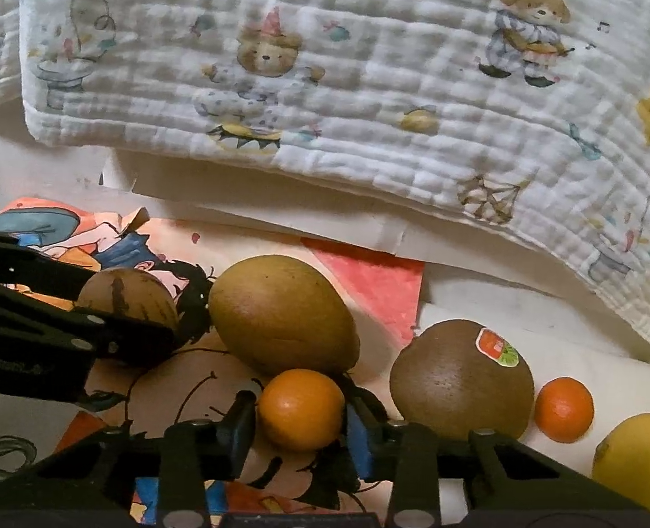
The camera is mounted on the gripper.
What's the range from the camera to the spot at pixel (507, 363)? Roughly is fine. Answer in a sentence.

As far as I can tell, the spot at pixel (507, 363) is 14 centimetres from the camera.

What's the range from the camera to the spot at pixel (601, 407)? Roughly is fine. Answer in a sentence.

As far as I can tell, the spot at pixel (601, 407) is 18 centimetres from the camera.

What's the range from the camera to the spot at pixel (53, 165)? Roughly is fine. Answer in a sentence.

As far as I can tell, the spot at pixel (53, 165) is 27 centimetres from the camera.

